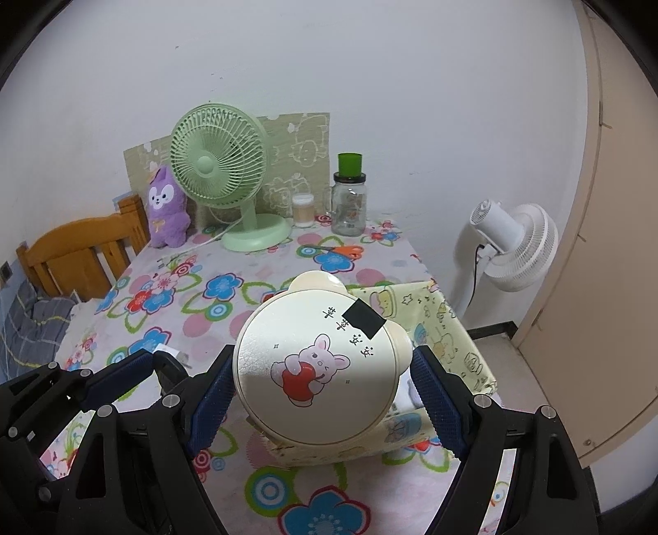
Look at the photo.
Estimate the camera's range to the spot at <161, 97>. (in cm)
42
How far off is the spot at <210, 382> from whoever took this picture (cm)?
8
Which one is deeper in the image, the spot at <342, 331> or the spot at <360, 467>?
spot at <360, 467>
